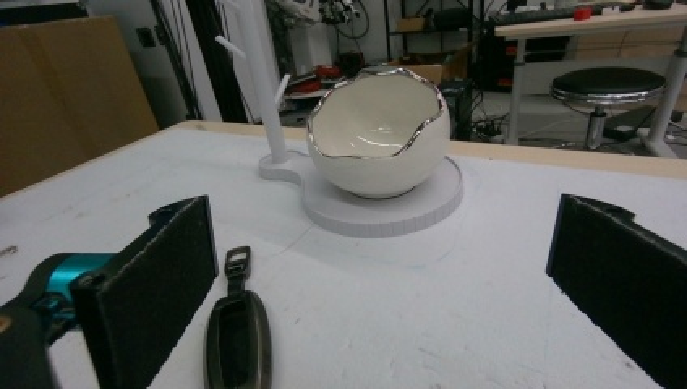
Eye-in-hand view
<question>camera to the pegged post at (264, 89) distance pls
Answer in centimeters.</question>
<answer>about 41.0 cm</answer>
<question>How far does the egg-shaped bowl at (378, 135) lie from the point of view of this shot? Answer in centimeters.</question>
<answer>about 38.4 cm</answer>
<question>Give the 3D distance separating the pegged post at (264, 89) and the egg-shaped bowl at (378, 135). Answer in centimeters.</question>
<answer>about 14.4 cm</answer>
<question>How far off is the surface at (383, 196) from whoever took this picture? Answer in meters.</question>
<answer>about 0.331 m</answer>
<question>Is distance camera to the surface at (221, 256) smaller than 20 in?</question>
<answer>yes</answer>
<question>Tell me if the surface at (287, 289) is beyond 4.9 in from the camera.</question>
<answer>yes</answer>
